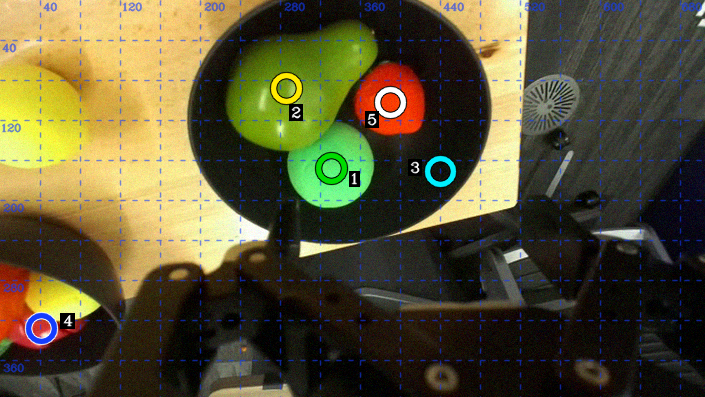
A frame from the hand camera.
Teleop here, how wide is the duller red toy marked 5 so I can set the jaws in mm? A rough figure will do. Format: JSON {"answer_mm": 43}
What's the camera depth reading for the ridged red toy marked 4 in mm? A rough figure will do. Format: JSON {"answer_mm": 345}
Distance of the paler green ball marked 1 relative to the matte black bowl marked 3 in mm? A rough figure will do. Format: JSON {"answer_mm": 79}
